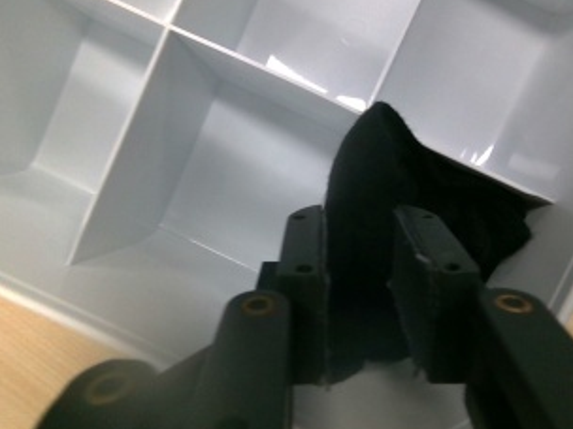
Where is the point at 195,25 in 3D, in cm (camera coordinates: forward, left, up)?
(13.9, 3.0, 6.3)

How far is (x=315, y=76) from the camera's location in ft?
0.549

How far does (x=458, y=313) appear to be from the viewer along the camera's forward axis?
71 millimetres

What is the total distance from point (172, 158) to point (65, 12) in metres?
0.075

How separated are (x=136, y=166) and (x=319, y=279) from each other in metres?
0.093

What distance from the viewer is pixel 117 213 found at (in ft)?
0.474

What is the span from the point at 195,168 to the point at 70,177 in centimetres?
5.5

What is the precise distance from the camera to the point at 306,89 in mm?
114

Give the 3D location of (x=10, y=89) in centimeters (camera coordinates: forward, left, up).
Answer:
(16.6, 10.5, 4.8)

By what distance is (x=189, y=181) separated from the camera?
0.177m

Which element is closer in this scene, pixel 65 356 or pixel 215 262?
pixel 215 262

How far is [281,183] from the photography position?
6.76 inches

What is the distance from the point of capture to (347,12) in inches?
6.47

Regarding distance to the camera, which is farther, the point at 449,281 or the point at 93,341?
the point at 93,341

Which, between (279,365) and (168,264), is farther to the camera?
(168,264)

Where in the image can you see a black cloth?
[368,179]

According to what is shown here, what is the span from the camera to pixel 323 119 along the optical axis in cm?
15.3

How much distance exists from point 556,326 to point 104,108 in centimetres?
18.0
